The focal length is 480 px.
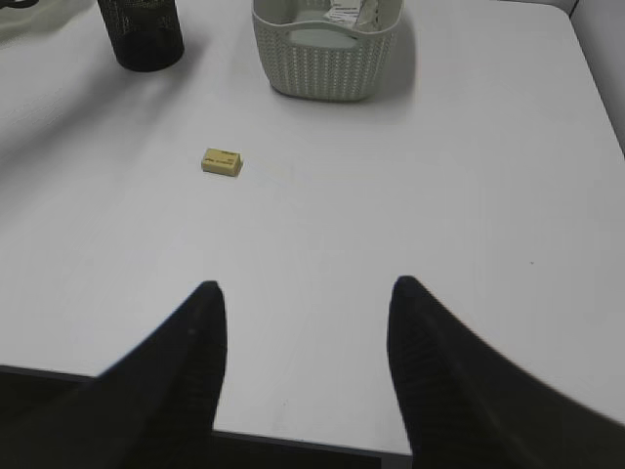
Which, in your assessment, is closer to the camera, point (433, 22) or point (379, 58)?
point (379, 58)

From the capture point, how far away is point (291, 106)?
50.5 cm

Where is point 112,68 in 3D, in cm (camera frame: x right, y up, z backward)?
(-22.5, 16.5, -53.8)

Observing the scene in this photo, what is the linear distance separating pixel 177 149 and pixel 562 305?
361mm

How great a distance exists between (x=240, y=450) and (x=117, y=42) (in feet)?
1.400

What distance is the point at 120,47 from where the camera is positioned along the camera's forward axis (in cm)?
52.2

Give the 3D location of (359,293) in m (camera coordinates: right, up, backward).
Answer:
(0.035, -0.060, -0.370)

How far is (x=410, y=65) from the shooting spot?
550 mm

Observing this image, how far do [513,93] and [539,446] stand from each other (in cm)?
52.6

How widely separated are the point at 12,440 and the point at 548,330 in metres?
0.365

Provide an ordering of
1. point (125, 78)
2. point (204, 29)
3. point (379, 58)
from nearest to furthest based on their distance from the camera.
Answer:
point (379, 58)
point (125, 78)
point (204, 29)

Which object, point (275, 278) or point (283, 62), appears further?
point (283, 62)

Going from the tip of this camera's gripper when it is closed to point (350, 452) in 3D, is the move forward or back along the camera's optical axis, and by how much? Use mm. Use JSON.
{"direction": "forward", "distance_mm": 185}

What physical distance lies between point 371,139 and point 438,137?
0.067m

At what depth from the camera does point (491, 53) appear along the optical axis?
1.855ft

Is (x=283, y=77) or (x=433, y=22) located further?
(x=433, y=22)

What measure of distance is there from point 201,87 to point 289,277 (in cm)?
25.8

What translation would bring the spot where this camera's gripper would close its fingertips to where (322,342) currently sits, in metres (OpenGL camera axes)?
(0.007, -0.065, -0.225)

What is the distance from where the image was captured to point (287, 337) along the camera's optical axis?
34.8 cm

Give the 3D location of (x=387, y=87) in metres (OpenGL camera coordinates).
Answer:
(0.079, 0.142, -0.526)

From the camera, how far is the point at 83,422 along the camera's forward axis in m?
0.065

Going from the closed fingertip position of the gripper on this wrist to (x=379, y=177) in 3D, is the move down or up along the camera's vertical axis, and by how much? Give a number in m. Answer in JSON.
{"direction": "up", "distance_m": 0.062}

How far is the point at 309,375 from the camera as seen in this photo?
1.088ft

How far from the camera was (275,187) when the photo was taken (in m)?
0.437

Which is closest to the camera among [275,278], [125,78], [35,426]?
[35,426]

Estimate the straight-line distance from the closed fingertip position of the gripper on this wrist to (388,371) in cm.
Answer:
23.4

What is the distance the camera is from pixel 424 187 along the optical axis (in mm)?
439
